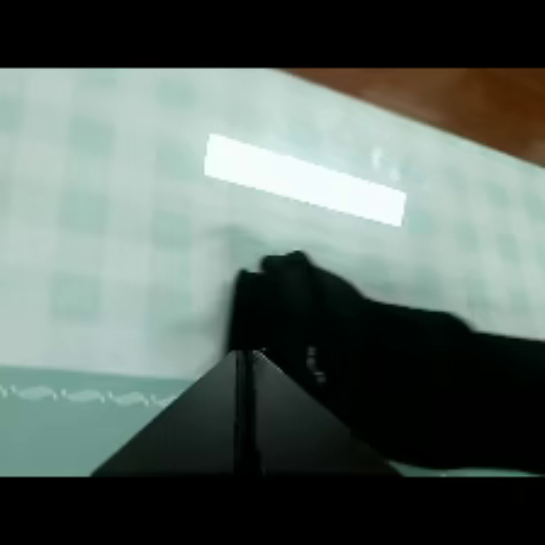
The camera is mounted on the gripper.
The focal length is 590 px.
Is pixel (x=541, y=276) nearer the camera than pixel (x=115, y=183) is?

No

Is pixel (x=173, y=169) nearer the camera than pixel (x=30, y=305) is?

No

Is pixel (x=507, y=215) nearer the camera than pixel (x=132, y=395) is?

No

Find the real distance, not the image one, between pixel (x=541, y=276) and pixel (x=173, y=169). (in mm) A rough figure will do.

502 mm

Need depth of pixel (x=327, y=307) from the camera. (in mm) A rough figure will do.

548 mm

